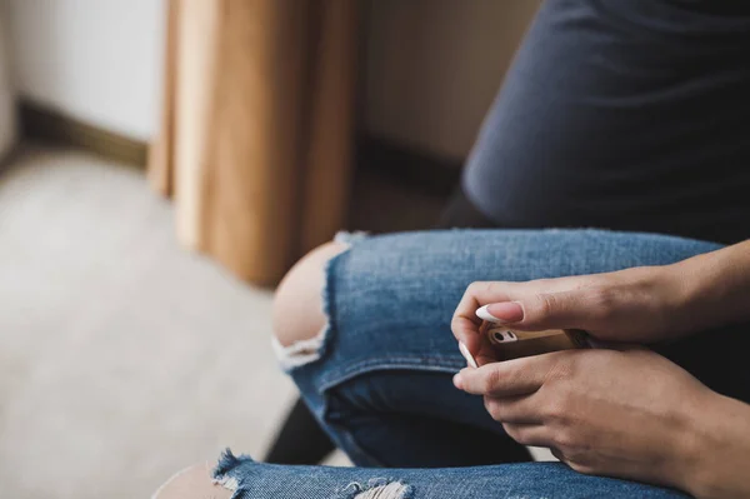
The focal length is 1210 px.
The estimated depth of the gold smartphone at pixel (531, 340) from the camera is 845 millimetres.
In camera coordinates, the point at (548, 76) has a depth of 1073 millimetres.
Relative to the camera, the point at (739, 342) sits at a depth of 879 millimetres.
